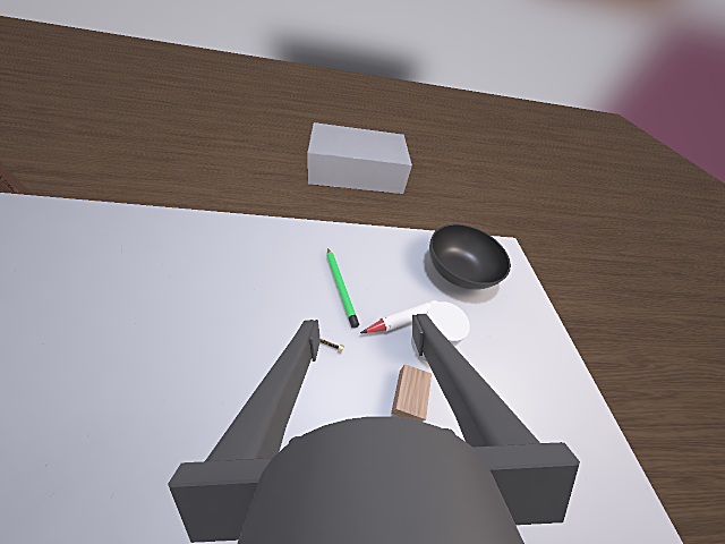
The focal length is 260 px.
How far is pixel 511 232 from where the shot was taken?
1975mm

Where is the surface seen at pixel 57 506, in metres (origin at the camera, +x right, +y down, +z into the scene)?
(-0.248, 0.190, 0.215)

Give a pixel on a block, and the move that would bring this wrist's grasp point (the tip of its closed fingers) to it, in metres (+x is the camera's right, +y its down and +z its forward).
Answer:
(411, 393), offset (0.051, 0.099, 0.133)

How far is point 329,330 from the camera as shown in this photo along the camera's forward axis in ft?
1.123

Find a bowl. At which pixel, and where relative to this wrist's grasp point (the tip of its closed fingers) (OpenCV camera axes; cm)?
[468, 256], offset (18.1, -5.8, 30.6)

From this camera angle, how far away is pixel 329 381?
303 millimetres

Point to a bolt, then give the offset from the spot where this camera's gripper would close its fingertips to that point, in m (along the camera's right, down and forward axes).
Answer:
[332, 345], offset (-0.039, 0.058, 0.173)

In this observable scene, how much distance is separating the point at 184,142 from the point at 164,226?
2.264m

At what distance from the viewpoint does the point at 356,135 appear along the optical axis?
6.771 feet

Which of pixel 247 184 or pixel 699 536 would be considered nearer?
pixel 699 536

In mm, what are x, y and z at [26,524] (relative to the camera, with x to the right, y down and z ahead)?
(-262, 197, 206)

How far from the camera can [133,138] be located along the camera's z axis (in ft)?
6.740

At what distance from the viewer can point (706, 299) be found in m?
1.811

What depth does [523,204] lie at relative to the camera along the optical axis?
2.245m

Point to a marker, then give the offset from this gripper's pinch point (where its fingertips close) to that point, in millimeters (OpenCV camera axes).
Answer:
(399, 319), offset (46, 30, 195)

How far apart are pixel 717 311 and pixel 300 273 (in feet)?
9.243

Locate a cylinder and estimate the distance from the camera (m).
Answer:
[448,323], 0.296 m

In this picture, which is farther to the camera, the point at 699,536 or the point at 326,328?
the point at 699,536

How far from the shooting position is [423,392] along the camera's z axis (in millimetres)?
287

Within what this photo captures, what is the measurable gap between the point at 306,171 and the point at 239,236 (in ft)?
6.083

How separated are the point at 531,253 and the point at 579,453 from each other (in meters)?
1.866

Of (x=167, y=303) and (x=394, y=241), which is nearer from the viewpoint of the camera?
(x=167, y=303)
